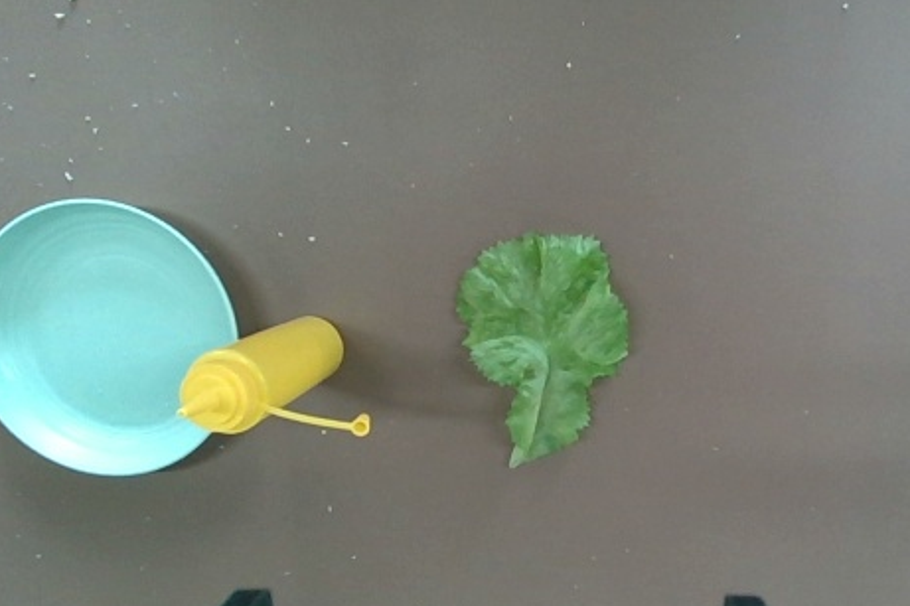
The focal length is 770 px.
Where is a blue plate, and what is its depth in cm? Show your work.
Location: (91, 303)
Edges: (55, 461), (133, 208)
Size in pixels = √((133 − 55)² + (461 − 208)²) = 265 px
Physical size ≈ 19.6 cm
Distance = focal length × physical size / size in pixels = 770 × 19.6 / 265 = 57.0 cm
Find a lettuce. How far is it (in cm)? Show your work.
Location: (543, 316)
Edges: (513, 241), (583, 427)
Size in pixels = √((583 − 513)² + (427 − 241)²) = 199 px
Physical size ≈ 14.3 cm
Distance = focal length × physical size / size in pixels = 770 × 14.3 / 199 = 55.3 cm
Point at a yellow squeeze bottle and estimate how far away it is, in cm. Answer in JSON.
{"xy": [241, 381], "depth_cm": 40.7}
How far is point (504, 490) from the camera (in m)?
0.571
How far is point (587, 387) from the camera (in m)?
0.549
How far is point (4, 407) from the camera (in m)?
0.547
